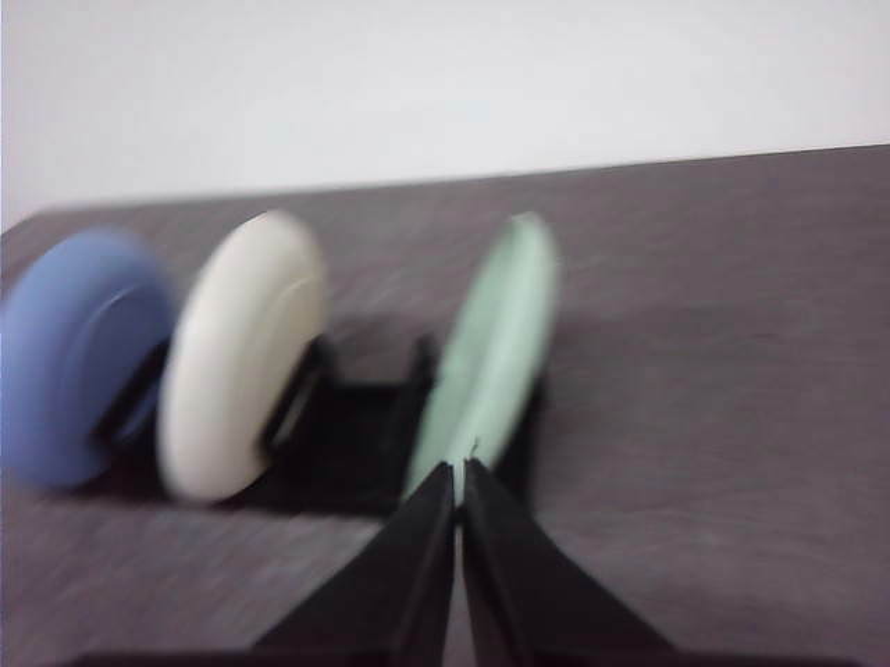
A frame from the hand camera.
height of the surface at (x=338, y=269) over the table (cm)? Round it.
0 centimeters

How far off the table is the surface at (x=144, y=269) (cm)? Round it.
14 centimeters

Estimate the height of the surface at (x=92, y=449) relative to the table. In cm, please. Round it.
7 centimeters

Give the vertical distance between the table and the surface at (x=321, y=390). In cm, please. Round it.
3 centimeters

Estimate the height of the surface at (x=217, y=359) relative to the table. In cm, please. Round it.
15 centimeters

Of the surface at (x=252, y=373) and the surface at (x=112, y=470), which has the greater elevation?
The surface at (x=252, y=373)

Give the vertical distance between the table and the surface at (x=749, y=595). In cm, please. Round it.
0 centimeters

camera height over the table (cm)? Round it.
36 centimeters

